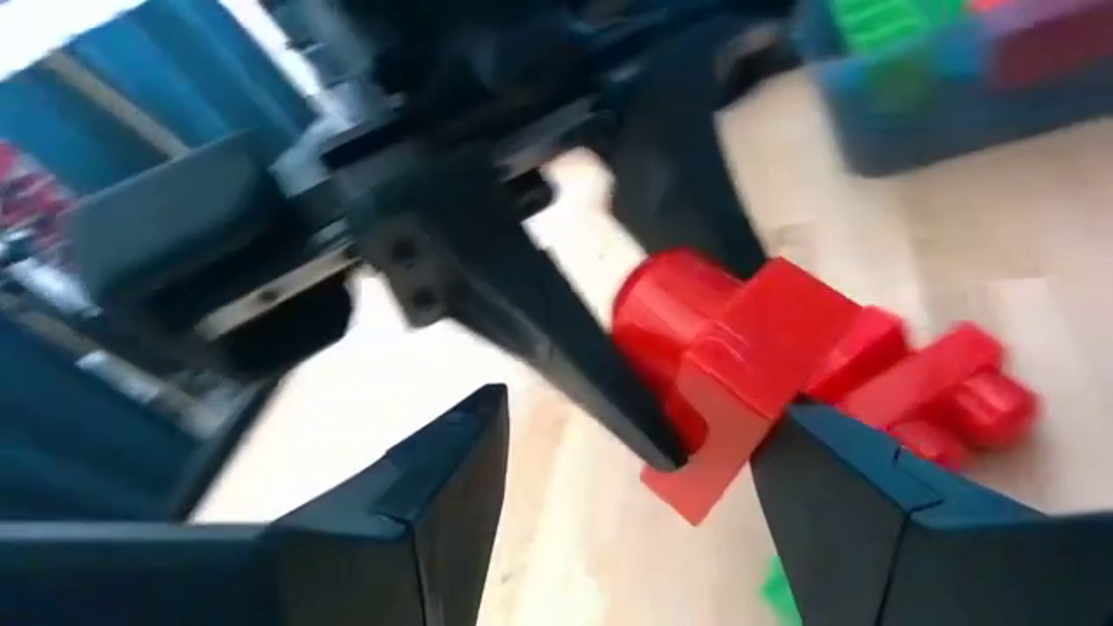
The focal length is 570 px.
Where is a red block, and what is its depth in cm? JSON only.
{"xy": [724, 341], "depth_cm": 9.6}
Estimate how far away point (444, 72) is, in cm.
12.2
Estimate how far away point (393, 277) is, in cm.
11.1
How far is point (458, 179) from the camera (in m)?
0.108
